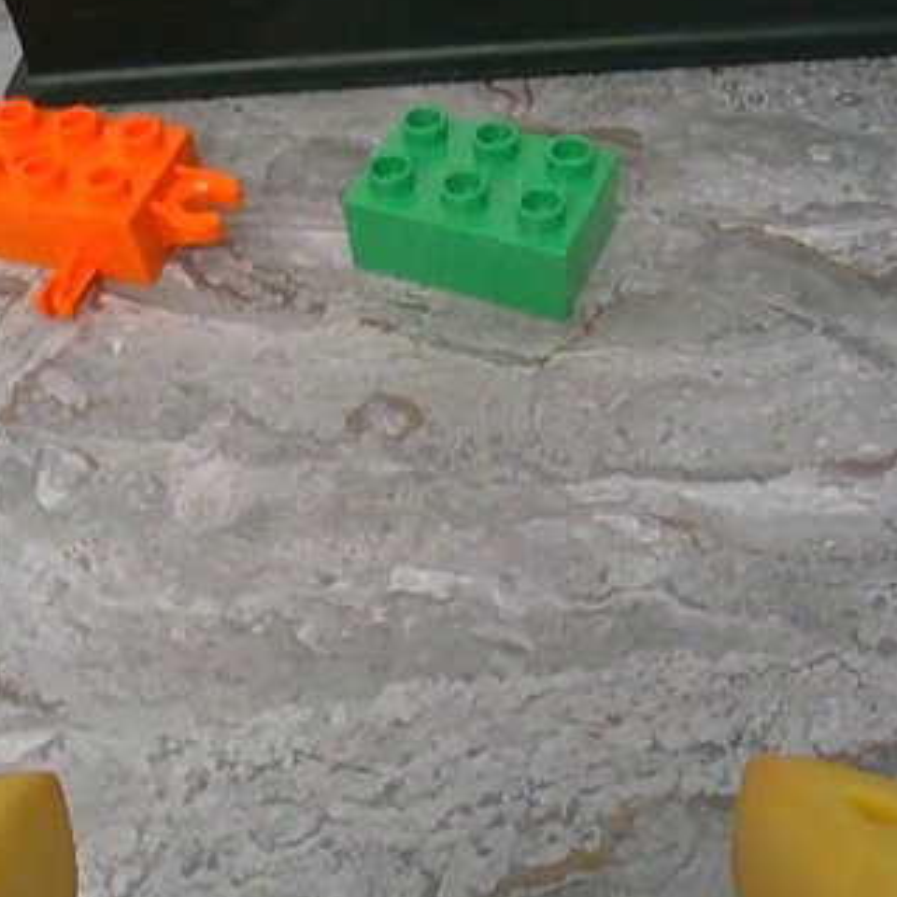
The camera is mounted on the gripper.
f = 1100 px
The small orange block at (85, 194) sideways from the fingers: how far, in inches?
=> It's 2.6 inches left.
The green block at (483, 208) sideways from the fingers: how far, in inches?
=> It's 0.7 inches right.
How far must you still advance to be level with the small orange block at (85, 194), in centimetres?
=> Approximately 15.9 centimetres.
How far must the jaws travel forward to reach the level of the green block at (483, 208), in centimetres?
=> 14.2 centimetres from the fingertips.
